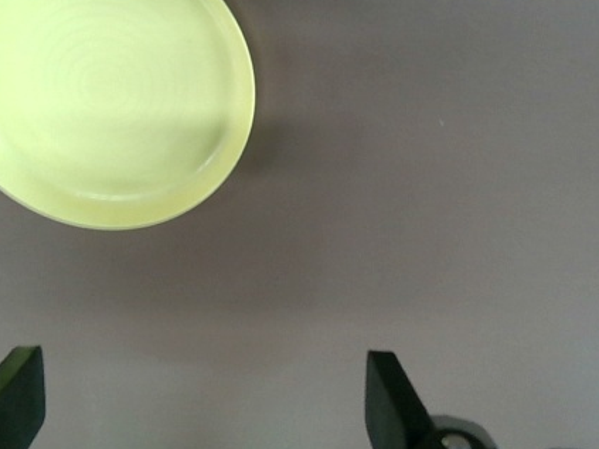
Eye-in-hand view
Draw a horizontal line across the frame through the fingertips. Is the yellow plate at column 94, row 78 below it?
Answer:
no
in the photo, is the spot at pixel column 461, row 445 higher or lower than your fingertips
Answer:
lower
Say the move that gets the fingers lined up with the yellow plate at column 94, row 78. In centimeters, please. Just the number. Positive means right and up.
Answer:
(-8.0, 9.0)
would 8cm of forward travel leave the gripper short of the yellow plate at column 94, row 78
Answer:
yes
